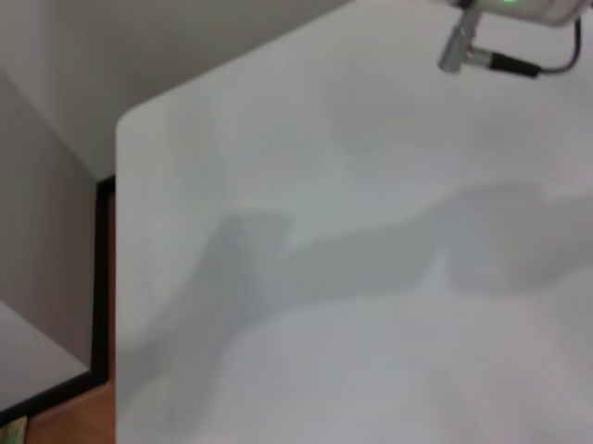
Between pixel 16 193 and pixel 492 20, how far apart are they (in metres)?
1.211

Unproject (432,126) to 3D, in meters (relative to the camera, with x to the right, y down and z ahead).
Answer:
(0.110, -0.082, 0.477)

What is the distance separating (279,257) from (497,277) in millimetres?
165

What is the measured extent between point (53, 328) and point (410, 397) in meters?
1.210

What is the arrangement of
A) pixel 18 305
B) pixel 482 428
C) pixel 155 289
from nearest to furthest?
1. pixel 482 428
2. pixel 155 289
3. pixel 18 305

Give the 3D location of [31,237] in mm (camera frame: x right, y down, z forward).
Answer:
(-658, 34, 1377)

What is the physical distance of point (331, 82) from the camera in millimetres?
574

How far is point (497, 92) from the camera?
47.6 cm

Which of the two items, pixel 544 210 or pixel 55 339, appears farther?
pixel 55 339

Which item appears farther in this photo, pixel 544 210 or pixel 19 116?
pixel 19 116

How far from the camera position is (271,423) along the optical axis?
14.05 inches

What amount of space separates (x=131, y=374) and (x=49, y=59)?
128.2cm

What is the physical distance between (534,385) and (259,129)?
35.9cm

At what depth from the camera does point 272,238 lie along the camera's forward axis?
46.0 cm

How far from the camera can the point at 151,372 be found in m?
0.419

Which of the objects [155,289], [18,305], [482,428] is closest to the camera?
[482,428]

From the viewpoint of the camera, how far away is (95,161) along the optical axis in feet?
5.712

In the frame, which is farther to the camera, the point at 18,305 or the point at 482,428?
the point at 18,305

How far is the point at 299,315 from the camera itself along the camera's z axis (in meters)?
0.400

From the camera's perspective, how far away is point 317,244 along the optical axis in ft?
1.431

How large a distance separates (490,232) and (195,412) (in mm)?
235

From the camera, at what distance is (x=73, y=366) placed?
1.402 metres

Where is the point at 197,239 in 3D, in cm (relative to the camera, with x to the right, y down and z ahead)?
(-9.2, 1.4, 49.3)
